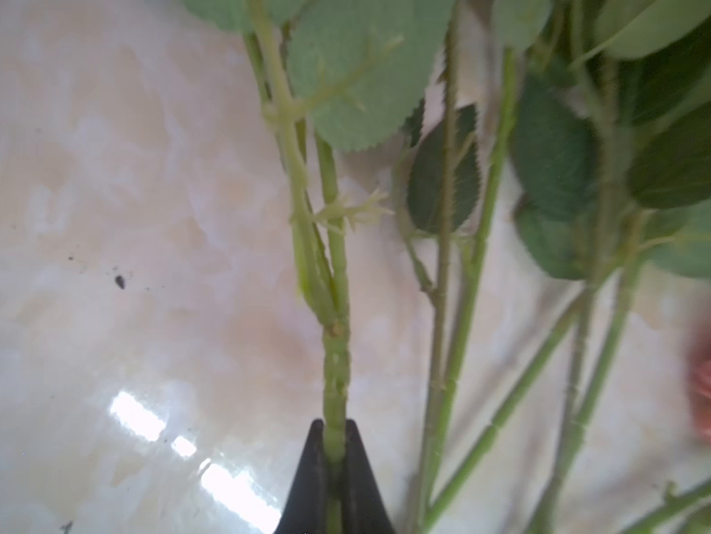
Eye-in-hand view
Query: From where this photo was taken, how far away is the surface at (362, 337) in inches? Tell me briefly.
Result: 4.8 inches, roughly.
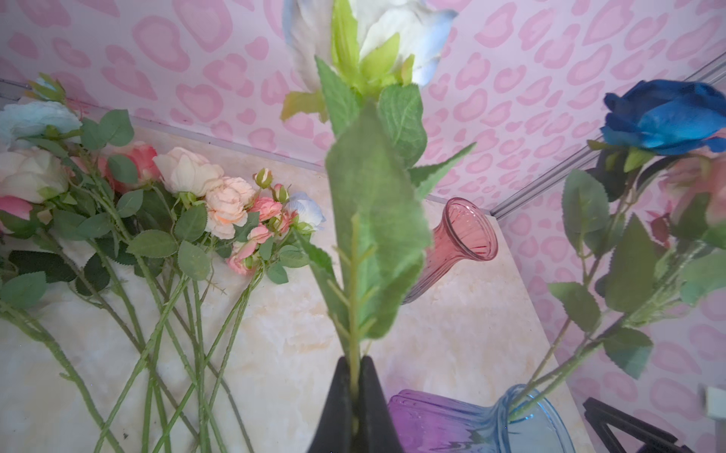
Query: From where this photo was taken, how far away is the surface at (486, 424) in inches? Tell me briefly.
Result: 9.8 inches, roughly.
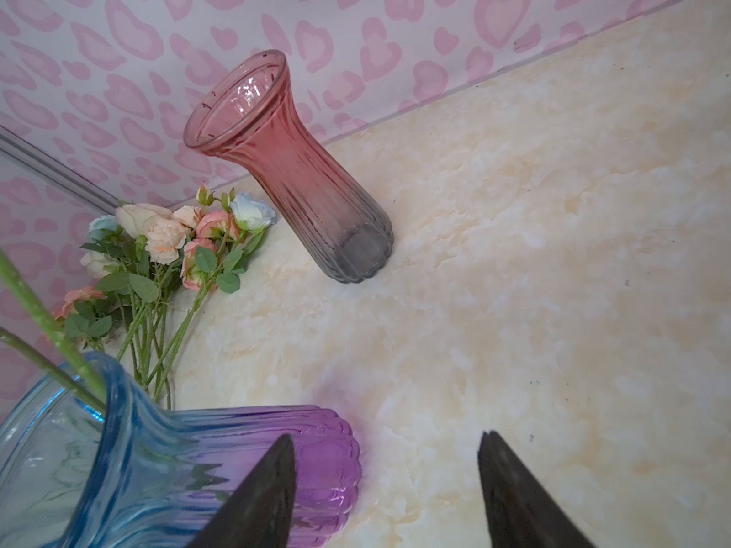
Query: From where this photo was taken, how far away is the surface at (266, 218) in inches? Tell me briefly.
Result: 19.8 inches, roughly.
